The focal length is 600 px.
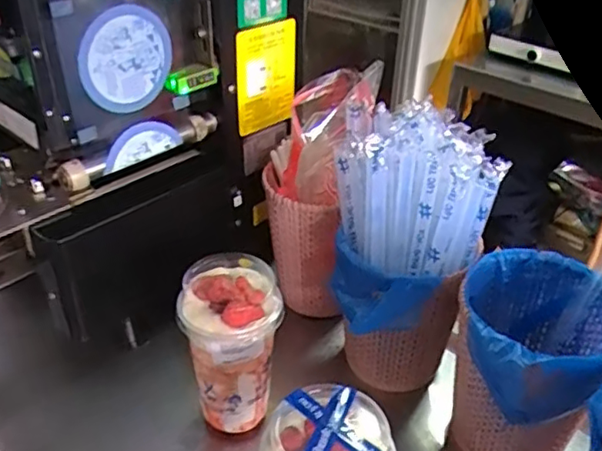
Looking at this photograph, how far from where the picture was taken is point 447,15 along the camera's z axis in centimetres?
167.7

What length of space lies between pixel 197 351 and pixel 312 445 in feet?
0.57

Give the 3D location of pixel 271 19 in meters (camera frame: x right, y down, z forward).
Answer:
(-0.033, -0.227, 0.665)

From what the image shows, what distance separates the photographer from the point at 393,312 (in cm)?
55.0

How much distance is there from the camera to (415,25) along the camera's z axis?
161.6 cm

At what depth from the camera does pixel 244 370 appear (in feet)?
1.77

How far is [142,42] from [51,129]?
0.393 ft

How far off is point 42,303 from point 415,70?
129.4 centimetres

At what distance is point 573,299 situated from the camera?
0.57 m

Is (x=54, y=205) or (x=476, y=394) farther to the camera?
(x=54, y=205)

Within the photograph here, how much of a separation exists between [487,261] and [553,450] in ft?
0.61

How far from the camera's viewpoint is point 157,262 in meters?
0.72

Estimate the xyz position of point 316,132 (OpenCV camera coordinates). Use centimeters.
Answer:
(1.4, -8.9, 58.0)

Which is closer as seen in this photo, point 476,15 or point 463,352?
point 463,352

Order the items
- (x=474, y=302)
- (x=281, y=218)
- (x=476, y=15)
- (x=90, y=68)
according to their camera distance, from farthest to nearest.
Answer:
1. (x=476, y=15)
2. (x=281, y=218)
3. (x=474, y=302)
4. (x=90, y=68)

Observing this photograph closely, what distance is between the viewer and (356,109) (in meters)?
0.58

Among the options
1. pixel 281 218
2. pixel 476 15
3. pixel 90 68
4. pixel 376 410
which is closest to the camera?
pixel 376 410

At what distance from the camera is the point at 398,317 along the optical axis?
0.55 meters

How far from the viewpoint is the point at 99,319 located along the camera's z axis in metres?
0.73

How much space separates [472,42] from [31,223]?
4.932 feet

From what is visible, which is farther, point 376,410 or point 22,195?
point 22,195

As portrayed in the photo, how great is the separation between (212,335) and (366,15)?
1797 mm

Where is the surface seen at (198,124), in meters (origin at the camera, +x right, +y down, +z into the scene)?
(-0.110, -0.109, 0.650)
